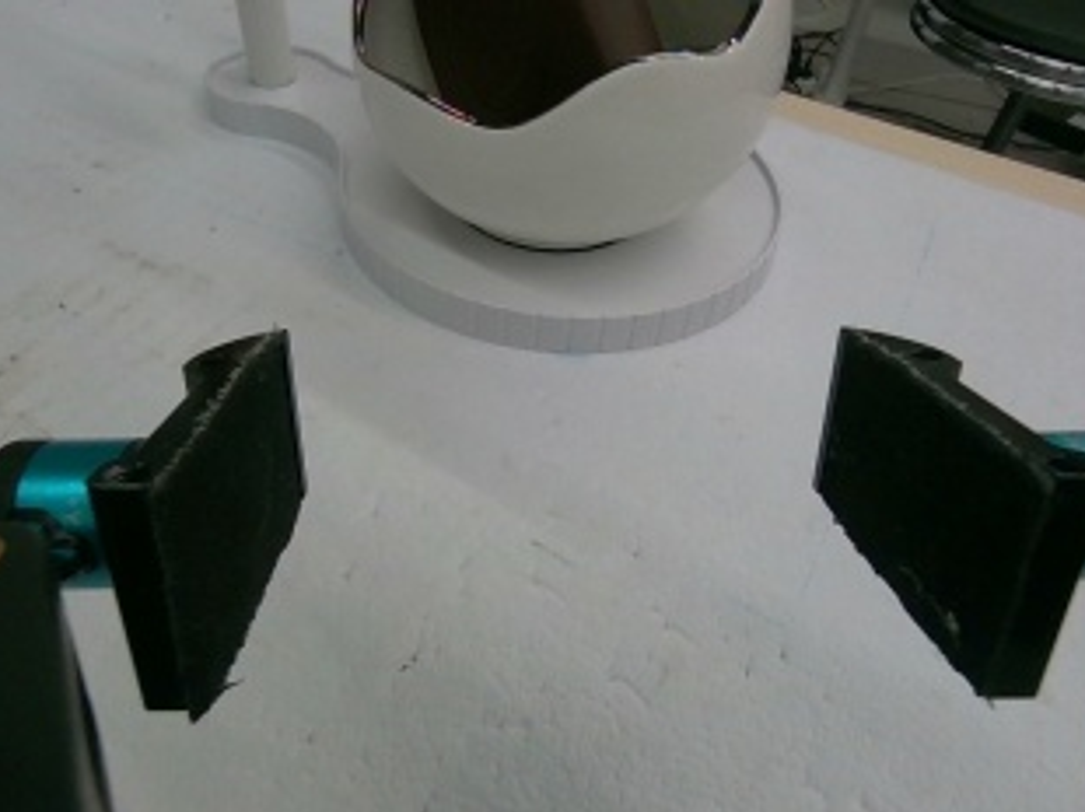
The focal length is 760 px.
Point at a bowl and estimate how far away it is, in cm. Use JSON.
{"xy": [568, 113], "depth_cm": 19.3}
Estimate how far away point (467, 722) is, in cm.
16.6
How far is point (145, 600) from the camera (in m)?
0.075
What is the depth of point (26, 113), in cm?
33.1
